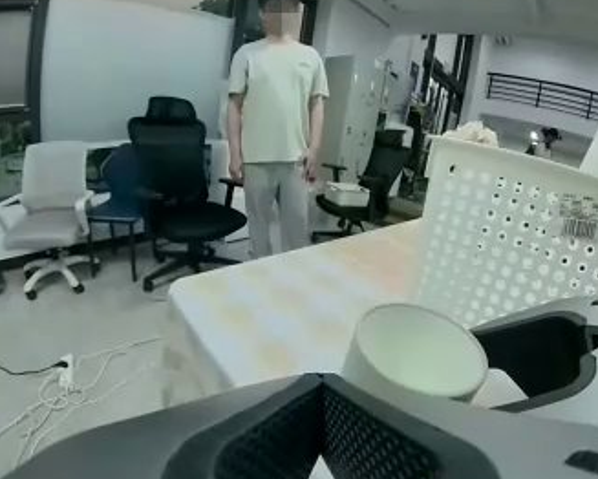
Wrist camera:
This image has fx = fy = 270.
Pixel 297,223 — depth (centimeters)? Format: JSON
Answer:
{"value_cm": 163.8}
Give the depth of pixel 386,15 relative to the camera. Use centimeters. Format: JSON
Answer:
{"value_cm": 291.2}
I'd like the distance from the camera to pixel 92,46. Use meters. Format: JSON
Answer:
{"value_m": 1.627}
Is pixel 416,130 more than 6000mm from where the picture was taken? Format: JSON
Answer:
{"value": false}
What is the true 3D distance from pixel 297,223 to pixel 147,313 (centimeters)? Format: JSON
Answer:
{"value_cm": 99.2}
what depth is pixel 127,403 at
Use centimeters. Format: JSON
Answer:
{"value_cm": 91.2}
